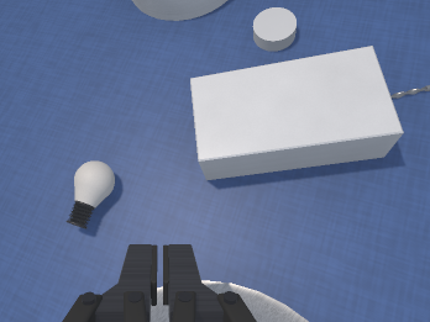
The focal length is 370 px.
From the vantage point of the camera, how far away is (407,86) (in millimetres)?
248

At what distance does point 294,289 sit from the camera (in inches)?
8.38

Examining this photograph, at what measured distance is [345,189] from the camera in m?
0.229

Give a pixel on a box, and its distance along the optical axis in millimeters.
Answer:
(294, 115), 210 millimeters

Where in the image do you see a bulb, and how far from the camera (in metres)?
[90,190], 0.223 metres

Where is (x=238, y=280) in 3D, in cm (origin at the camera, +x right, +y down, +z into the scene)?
(1.2, 6.8, 21.7)

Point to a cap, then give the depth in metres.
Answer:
(275, 28), 0.261 metres

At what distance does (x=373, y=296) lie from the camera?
20.8 centimetres

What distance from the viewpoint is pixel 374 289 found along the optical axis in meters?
0.209

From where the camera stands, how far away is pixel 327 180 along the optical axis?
23.2 cm

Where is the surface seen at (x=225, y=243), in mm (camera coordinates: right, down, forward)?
(5, 49, 225)

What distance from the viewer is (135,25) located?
0.962 ft

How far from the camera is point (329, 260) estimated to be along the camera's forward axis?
216mm

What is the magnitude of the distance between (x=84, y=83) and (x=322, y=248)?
0.203 m
